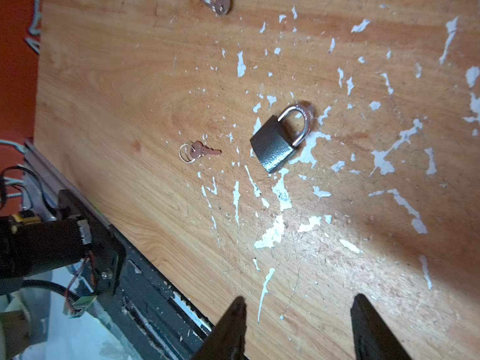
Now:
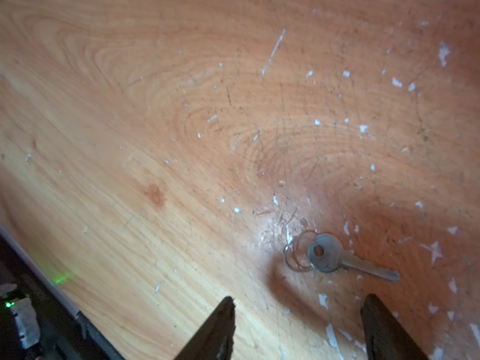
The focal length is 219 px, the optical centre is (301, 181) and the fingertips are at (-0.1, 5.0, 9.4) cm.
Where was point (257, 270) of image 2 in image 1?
[176, 169]
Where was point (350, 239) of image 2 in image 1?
[205, 141]
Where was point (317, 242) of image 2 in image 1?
[194, 147]
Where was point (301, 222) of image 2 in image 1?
[189, 139]
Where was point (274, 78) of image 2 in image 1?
[174, 76]
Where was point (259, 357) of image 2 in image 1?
[180, 214]
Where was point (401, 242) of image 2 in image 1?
[220, 137]
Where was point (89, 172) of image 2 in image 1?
[111, 143]
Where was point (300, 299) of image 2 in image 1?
[192, 177]
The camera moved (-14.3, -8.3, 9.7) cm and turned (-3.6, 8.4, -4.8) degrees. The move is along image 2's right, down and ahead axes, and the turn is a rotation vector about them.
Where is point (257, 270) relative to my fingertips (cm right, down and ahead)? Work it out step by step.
Match in image 1: (176, 169)
Lens distortion: small
With the camera's turn undone = (176, 169) rotated by (3.6, -8.4, 4.8) degrees = (130, 140)
Disparity in y = 140 - 270 = -130 px
Pixels from centre = 140 - 181 = -41 px
Depth = (focal length × move down - pixels from centre × move ahead) / disparity = (219 × (-8.3) - (-41) × 9.7) / (-130) = (-1817.7 - (-397.7)) / (-130) = -1420 / (-130) = 10.9 cm
Right of the camera ≈ -2.2 cm
Down from the camera ≈ 4.1 cm
From the fingertips = (right, down, depth) - fingertips = (-2.2, 4.1, 10.9) - (-0.1, 5.0, 9.4) = (-2.1, -0.9, 1.5) cm
Between the fingers? no
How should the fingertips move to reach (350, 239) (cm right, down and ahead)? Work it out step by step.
Match in image 1: (205, 141)
Lens distortion: small
With the camera's turn undone = (205, 141) rotated by (3.6, -8.4, 4.8) degrees = (167, 113)
Disparity in x = 167 - 350 = -183 px
Pixels from centre = 167 - 301 = -134 px
Depth = (focal length × move right - pixels from centre × move ahead) / disparity = (219 × (-14.3) - (-134) × 9.7) / (-183) = (-3131.7 - (-1299.8)) / (-183) = -1831.9 / (-183) = 10.0 cm
Right of the camera ≈ 2.3 cm
Down from the camera ≈ 2.5 cm
From the fingertips = (right, down, depth) - fingertips = (2.3, 2.5, 10.0) - (-0.1, 5.0, 9.4) = (2.4, -2.5, 0.6) cm
Between the fingers? no
